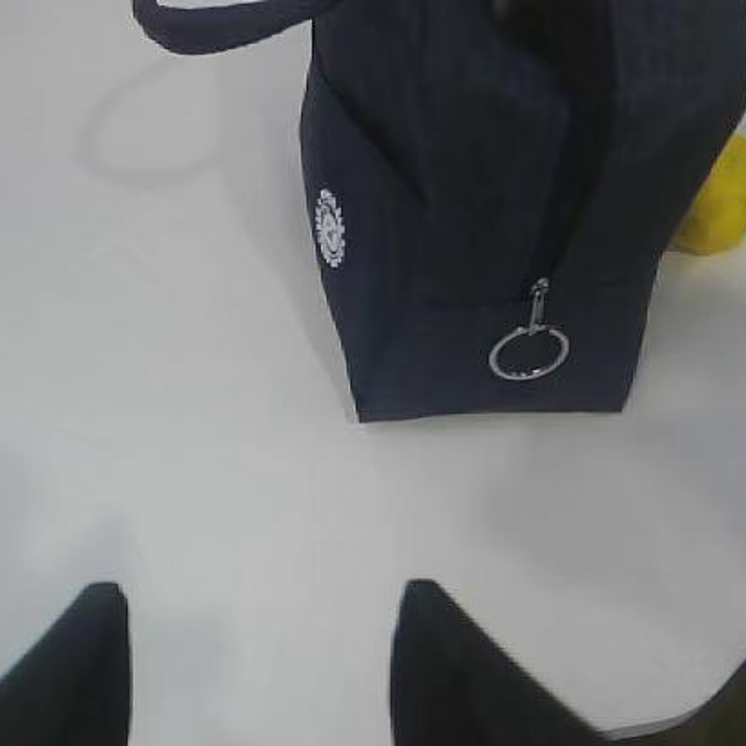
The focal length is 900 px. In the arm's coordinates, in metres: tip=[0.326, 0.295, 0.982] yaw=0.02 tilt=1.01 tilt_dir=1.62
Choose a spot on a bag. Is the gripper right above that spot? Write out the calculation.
Bag: pixel (517, 199)
Spot straight below the gripper: below the picture
Error right in the picture ≈ 0.084 m
Error up in the picture ≈ 0.195 m
Picture right, in the arm's axes = (cos(yaw), sin(yaw)) = (cos(0.02), sin(0.02)) = (1.000, 0.020)
Picture up, in the arm's axes = (-sin(yaw), cos(yaw)) = (-0.020, 1.000)
Move = error right × picture right + error up × picture up = 0.084 × (1.000, 0.020) + 0.195 × (-0.020, 1.000) = (0.080, 0.197) m
Goal = tip + move = (0.326, 0.295) + (0.080, 0.197) = (0.406, 0.492) m
Length of the move = √(0.080² + 0.197²) = 0.213 m
Lined up (within 0.02 m)? 0.213 ≥ 0.02, so no
